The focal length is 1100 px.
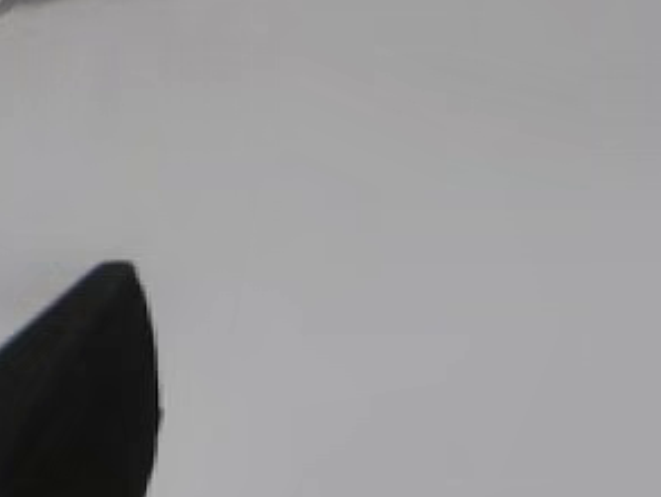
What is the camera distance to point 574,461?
34.6 centimetres

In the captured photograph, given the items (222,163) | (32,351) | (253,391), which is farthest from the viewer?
(222,163)

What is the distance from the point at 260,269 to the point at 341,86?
0.275 feet

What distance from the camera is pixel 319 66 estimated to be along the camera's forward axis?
43.1 centimetres

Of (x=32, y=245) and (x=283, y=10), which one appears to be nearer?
(x=32, y=245)

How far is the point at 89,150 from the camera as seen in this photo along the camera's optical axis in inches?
16.39

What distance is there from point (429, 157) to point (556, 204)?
0.164ft

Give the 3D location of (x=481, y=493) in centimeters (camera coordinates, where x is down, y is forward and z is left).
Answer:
(7.3, 34.3, -4.6)

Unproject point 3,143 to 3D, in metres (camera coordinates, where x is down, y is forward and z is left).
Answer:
(-0.039, 0.420, 0.119)

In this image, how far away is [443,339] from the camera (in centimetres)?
36.9

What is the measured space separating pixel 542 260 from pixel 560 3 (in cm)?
12.3

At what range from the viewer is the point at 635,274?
1.239ft

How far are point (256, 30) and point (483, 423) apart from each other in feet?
0.604

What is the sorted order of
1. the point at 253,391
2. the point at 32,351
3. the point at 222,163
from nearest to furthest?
the point at 32,351, the point at 253,391, the point at 222,163

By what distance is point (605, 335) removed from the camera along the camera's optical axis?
0.367m

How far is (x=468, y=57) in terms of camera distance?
43.0cm

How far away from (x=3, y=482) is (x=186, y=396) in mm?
280

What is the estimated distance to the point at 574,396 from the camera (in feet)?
1.169

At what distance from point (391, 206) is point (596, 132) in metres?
0.084

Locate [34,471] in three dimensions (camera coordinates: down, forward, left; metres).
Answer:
(0.017, 0.094, 0.023)

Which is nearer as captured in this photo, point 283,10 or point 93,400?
point 93,400

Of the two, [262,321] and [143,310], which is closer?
[143,310]

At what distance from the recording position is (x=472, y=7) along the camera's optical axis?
0.443m
